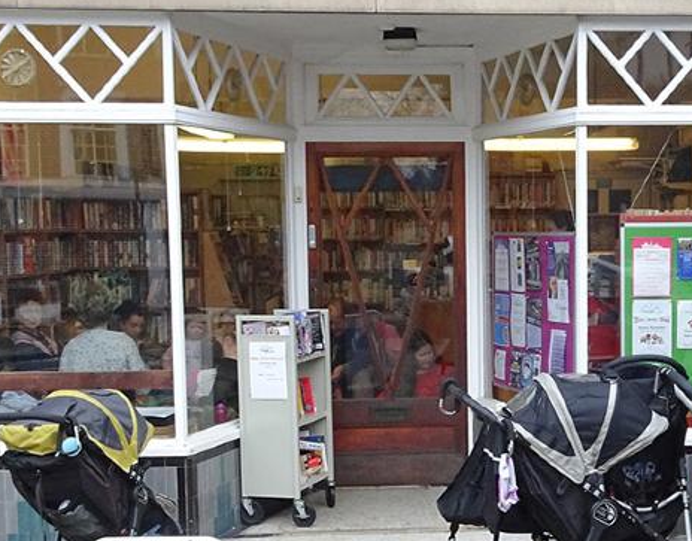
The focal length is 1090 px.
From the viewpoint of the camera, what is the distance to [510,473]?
15.6ft

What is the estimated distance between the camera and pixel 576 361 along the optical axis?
6916 millimetres

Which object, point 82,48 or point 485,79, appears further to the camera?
point 485,79

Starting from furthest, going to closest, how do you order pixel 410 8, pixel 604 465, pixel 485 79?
pixel 485 79 > pixel 410 8 > pixel 604 465

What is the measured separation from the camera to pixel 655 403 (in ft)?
16.6

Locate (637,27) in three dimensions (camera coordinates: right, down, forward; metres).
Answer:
(1.78, -1.48, 6.67)

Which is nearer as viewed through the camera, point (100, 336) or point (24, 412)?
point (24, 412)

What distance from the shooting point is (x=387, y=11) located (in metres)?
6.48

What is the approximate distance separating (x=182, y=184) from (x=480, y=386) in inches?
106

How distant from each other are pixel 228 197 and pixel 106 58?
1.25m

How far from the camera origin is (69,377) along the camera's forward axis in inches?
266

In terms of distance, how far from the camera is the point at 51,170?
6.70 metres

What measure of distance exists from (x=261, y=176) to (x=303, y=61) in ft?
3.03

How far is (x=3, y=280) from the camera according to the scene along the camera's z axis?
6840 mm

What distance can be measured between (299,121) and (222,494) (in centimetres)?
272

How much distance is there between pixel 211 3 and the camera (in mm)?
6426

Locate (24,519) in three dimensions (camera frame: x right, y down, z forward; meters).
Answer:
(-1.91, 1.48, 6.45)

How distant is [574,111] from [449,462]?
2751mm

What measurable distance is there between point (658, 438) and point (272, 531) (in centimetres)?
295

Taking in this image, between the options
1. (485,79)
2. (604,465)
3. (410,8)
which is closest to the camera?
(604,465)

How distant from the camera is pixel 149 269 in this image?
6.80m

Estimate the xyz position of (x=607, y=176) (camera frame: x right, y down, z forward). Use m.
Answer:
(1.65, -0.59, 6.84)

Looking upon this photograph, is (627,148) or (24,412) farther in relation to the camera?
(627,148)
